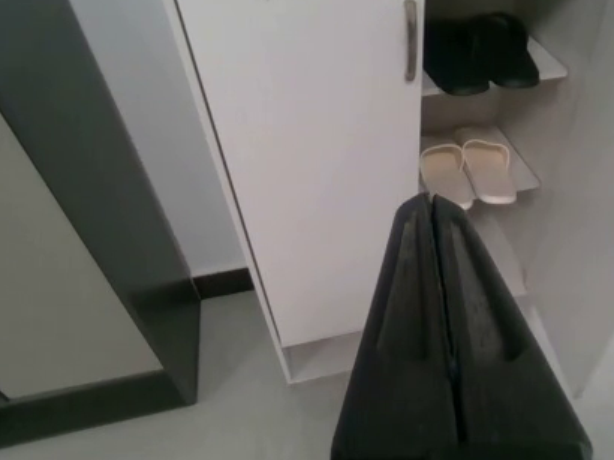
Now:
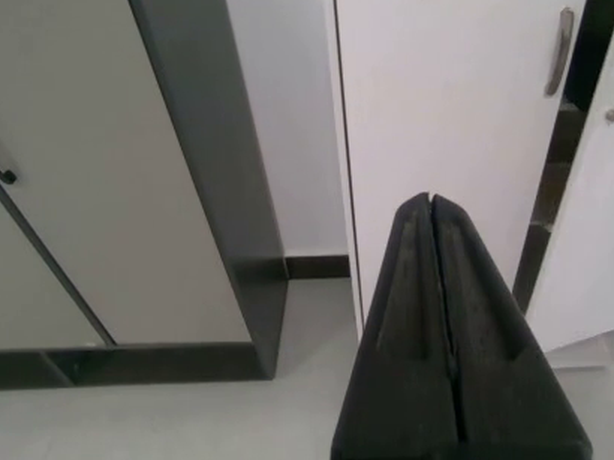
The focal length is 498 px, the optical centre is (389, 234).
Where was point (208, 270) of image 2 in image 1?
[100, 302]
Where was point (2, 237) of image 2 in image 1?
out of view
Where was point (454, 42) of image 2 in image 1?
[307, 41]
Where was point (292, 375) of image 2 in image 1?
[216, 396]
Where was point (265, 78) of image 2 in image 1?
[138, 97]
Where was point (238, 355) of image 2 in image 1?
[152, 386]
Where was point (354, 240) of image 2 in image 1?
[250, 252]
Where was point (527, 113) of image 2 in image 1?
[393, 102]
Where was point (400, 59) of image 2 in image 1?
[256, 62]
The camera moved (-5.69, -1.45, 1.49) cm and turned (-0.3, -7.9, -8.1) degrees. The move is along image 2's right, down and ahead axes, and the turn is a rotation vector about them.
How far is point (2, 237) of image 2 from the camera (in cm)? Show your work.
Same point in image 1: out of view, so can't triangulate
Depth by eye ≈ 76.2 cm
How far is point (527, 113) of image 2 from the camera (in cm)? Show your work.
Same point in image 1: (393, 102)
Lens distortion: small
With the camera's turn undone = (393, 102) rotated by (0.3, 7.9, 8.1) degrees = (481, 104)
Shift in x = 481 - 527 = -46 px
Pixels from centre = 481 - 389 = 92 px
Depth = (focal length * move right - pixels from centre * move ahead) / shift = (498 * (-5.69) - 92 * 1.49) / (-46) = (-2833.62 - 137.08) / (-46) = -2970.7 / (-46) = 64.6 cm
